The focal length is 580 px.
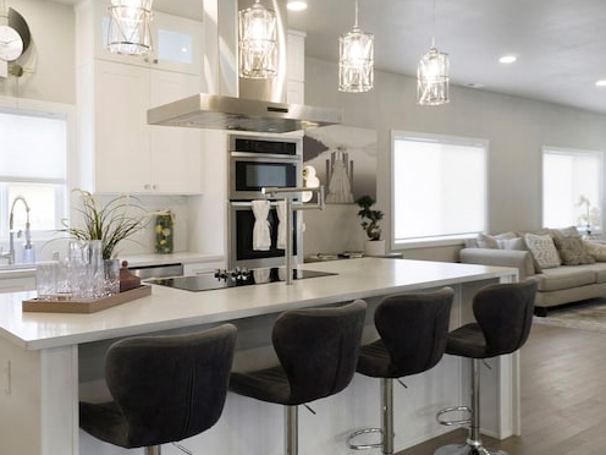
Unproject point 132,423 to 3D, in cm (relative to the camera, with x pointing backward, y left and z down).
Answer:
(-172, 52, 59)

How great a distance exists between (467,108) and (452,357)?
5105 millimetres

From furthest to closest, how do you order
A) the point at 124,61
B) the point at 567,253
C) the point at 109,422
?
1. the point at 567,253
2. the point at 124,61
3. the point at 109,422

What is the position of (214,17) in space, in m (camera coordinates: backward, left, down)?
(-3.25, 0.50, -1.17)

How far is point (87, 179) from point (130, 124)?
0.54 meters

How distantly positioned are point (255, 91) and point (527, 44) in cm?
366

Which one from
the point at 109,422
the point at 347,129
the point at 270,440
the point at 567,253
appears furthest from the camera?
the point at 567,253

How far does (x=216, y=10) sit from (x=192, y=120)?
0.63 metres

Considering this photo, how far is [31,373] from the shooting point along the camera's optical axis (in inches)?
71.3

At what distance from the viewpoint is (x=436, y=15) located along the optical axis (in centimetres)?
482

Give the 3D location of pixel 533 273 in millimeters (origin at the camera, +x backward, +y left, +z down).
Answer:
(-7107, -2738, 548)

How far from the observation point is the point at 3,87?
4121 millimetres

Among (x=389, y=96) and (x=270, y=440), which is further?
(x=389, y=96)

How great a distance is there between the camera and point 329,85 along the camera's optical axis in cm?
626

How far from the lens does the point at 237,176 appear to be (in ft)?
15.6

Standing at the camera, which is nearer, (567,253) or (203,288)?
(203,288)

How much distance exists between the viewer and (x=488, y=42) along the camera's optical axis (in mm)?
5682

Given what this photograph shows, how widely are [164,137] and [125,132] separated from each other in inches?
14.5

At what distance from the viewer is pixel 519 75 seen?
23.6ft

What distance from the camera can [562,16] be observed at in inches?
198

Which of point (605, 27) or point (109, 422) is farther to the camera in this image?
point (605, 27)

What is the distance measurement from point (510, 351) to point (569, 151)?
7.73 m

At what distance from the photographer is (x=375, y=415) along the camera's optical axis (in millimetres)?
3192
